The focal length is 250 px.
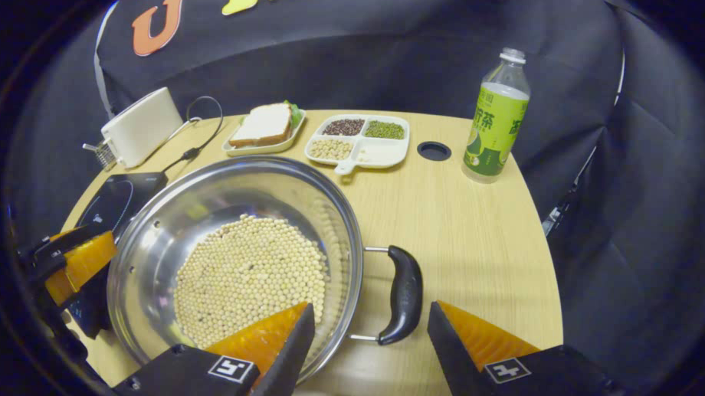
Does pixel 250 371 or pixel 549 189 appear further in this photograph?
pixel 549 189

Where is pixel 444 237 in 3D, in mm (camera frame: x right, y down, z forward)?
(101, 48, 255)

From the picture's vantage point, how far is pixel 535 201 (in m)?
0.685

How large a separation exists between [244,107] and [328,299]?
0.694 metres

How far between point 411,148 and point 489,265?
24.5cm

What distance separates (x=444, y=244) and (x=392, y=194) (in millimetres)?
101

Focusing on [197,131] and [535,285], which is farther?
[197,131]

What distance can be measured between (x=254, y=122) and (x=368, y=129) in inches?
8.76

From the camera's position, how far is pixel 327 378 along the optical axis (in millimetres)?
154

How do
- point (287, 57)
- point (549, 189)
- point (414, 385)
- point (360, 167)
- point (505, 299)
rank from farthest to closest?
point (549, 189) → point (287, 57) → point (360, 167) → point (505, 299) → point (414, 385)

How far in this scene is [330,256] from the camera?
23.2cm

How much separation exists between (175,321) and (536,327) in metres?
0.385

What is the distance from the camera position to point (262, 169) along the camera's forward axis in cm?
26.3

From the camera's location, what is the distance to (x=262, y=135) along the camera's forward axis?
15.73 inches

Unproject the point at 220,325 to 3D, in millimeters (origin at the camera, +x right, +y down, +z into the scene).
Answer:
(-140, 145, 195)

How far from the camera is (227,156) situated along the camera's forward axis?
0.432m

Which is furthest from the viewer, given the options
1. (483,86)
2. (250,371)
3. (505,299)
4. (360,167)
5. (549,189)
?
(549,189)

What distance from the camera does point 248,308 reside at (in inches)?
8.29

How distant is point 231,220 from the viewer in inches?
11.46

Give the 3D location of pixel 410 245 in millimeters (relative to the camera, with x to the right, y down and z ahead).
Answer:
(61, 57, 252)

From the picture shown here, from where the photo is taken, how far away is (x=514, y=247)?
0.755 ft

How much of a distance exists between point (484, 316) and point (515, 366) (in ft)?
0.499

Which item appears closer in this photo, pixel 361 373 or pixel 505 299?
pixel 361 373
